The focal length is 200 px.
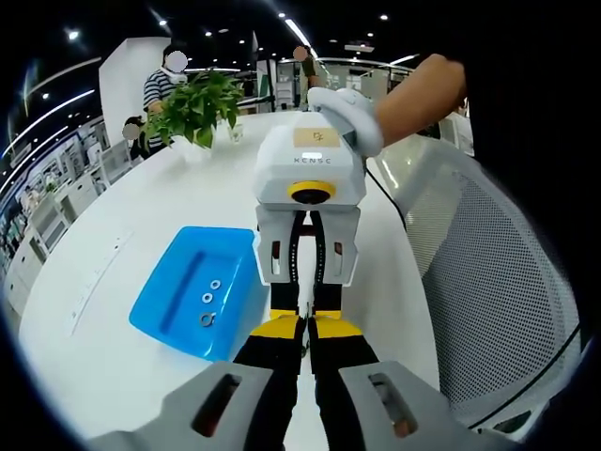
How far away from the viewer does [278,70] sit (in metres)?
4.85

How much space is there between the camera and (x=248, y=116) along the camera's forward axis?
149.5cm

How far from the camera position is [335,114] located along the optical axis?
10.7cm

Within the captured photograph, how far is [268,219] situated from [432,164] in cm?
33.2

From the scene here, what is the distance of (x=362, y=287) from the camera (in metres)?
0.24

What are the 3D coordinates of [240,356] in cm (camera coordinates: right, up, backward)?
(-2.5, -5.0, -6.2)

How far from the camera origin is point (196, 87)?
0.48 meters

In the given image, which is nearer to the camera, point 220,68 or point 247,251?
point 247,251

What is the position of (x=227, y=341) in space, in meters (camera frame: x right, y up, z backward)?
(-0.080, -0.119, -0.171)

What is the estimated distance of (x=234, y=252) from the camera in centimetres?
27.1

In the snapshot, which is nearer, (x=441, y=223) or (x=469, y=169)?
(x=469, y=169)

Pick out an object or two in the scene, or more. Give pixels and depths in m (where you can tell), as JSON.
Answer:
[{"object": "tweezers", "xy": [304, 337]}, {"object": "grey mesh chair", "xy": [488, 272]}, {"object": "container", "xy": [178, 310], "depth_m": 0.206}]

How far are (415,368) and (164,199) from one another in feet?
2.04

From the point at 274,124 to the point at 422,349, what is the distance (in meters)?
1.22

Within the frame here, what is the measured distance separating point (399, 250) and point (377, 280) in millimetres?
73

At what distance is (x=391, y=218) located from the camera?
34.6 centimetres

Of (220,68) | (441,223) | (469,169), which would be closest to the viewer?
(469,169)

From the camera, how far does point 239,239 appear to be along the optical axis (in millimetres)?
256
